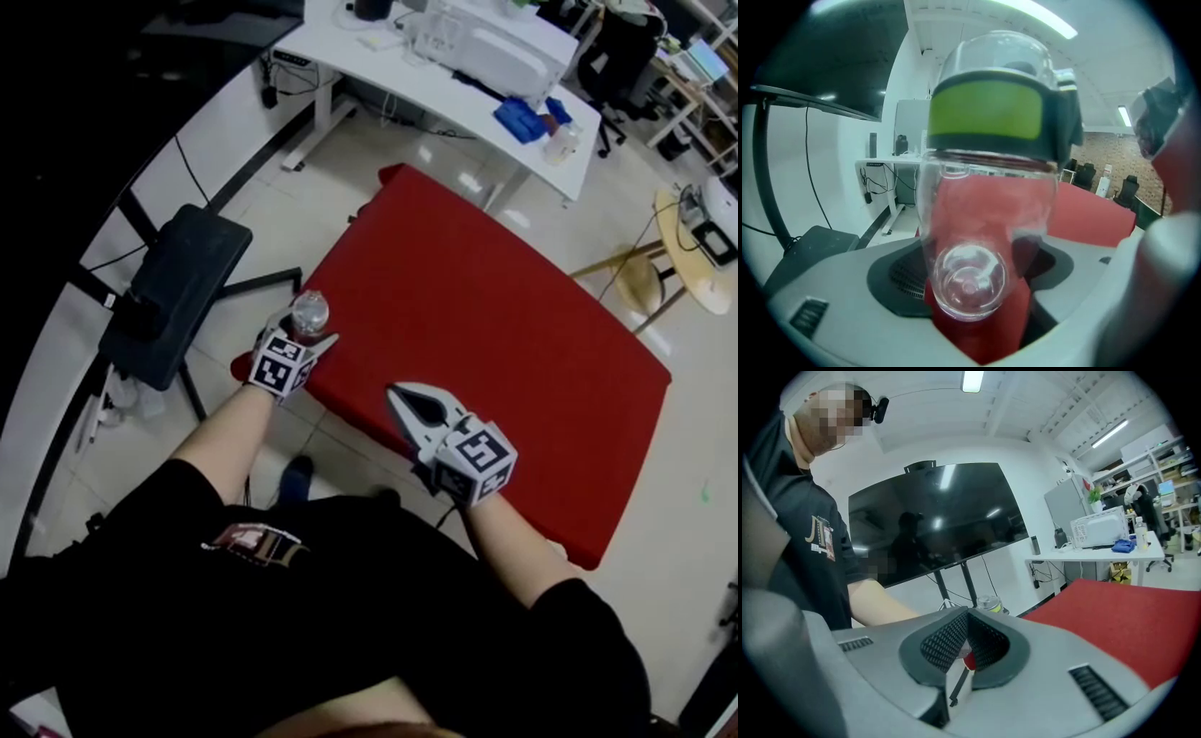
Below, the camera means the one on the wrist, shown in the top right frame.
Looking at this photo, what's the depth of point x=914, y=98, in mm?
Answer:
1467 mm.
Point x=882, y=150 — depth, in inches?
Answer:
39.9 in.
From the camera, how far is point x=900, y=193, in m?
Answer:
1.402 m.
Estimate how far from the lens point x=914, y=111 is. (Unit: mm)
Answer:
1160 mm.
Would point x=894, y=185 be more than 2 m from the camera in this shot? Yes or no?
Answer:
No.
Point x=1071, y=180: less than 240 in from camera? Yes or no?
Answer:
Yes.
